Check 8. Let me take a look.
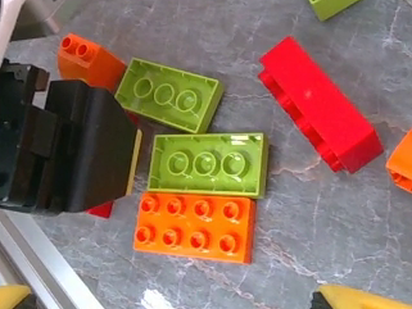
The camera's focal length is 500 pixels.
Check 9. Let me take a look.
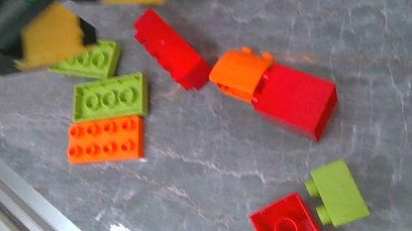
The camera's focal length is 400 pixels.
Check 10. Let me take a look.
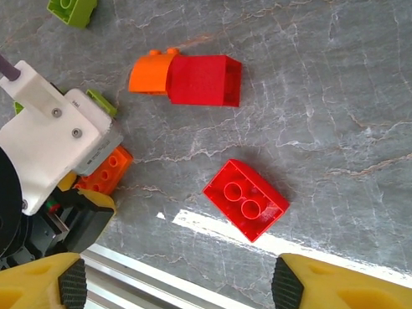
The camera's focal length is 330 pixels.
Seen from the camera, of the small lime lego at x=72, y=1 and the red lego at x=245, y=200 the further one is the small lime lego.
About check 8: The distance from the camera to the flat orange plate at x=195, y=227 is 10.0 inches.
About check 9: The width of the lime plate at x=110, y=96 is 1.3 inches.
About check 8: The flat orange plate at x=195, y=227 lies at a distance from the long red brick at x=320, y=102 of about 3.5 inches.
